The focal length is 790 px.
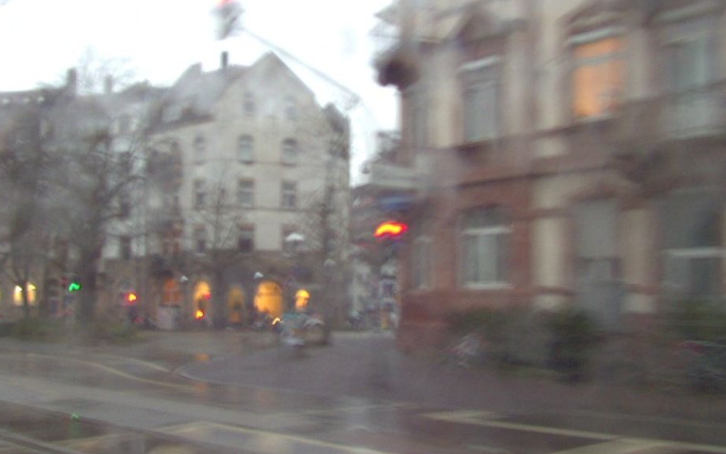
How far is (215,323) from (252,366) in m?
40.0

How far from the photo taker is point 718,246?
17.9m

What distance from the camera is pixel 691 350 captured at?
13368 mm

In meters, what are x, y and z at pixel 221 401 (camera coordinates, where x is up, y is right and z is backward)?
(-2.54, -2.11, -11.56)

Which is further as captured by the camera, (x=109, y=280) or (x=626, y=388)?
(x=109, y=280)

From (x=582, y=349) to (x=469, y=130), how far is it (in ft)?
26.0

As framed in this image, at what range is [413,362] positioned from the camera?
1881 cm

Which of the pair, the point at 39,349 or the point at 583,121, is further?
the point at 39,349

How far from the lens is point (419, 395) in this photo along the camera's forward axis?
13512 millimetres

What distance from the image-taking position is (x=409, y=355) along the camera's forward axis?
20449mm

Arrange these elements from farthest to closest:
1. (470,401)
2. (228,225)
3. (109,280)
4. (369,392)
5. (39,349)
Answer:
1. (109,280)
2. (228,225)
3. (39,349)
4. (369,392)
5. (470,401)

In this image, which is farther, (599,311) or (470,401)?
(599,311)

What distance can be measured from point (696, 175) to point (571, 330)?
15.8 ft

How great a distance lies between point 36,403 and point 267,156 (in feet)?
167

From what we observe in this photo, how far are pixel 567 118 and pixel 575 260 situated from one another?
10.8ft

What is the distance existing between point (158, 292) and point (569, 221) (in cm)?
4759

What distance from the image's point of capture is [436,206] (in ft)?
72.6

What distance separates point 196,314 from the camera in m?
60.5

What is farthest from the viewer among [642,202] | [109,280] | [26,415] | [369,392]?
[109,280]

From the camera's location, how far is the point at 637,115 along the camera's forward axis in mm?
17955

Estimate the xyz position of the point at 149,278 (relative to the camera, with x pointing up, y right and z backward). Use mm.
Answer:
(-3985, -17415, -62879)

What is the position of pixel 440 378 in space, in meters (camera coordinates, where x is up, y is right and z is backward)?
(-2.86, 1.47, -15.47)

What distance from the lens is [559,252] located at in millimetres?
19940
